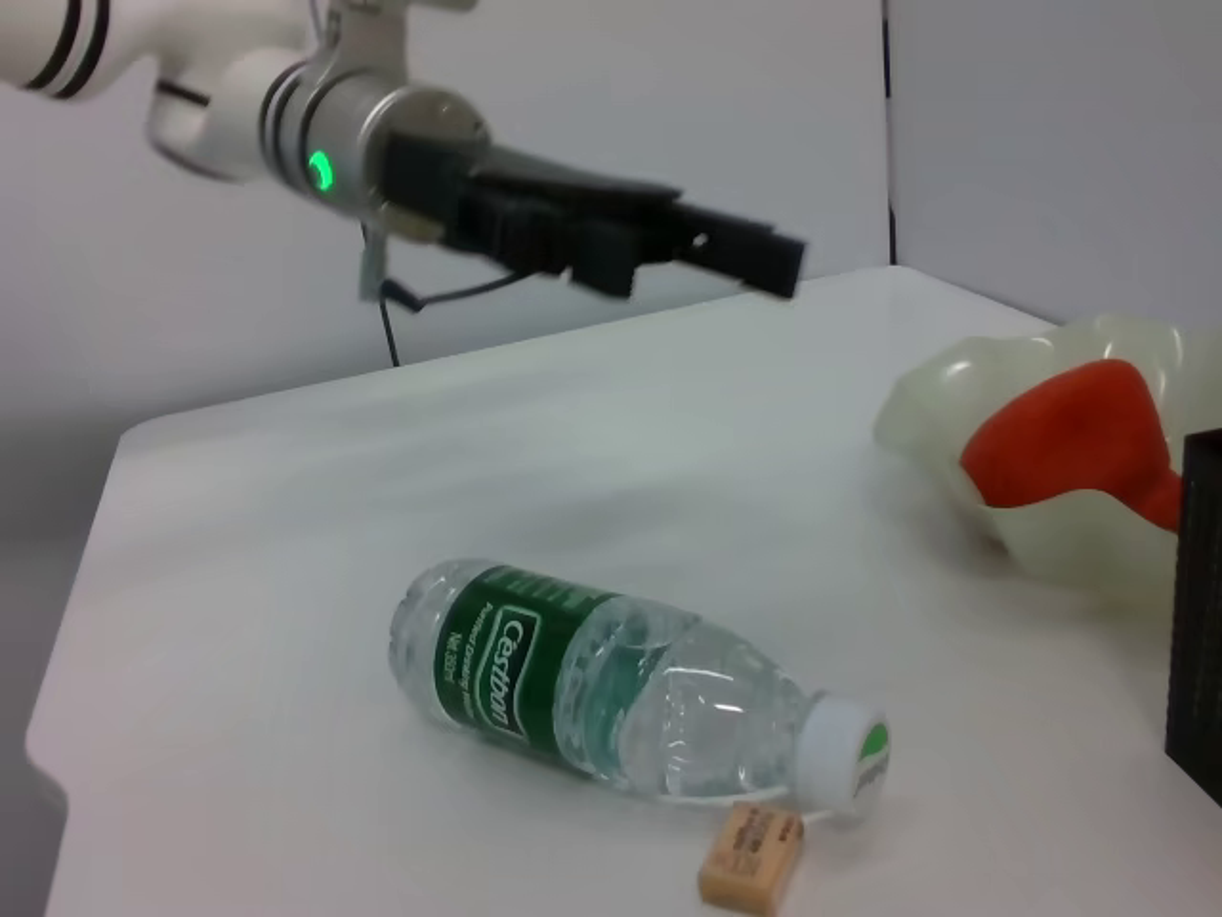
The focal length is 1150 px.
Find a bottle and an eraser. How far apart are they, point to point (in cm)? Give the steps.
Bottle: pixel (611, 673), depth ≈ 36.5 cm
Eraser: pixel (749, 862), depth ≈ 33.8 cm
Difference across the image ≈ 6.4 cm
Depth difference = 36.5 - 33.8 = 2.7 cm
Total distance = √(difference across the image² + depth difference²) = √(6.4² + 2.7²) = 6.9 cm
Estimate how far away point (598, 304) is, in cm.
90.6
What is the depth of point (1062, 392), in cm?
47.4
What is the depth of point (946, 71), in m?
0.810
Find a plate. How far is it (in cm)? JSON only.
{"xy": [1089, 533], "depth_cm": 42.7}
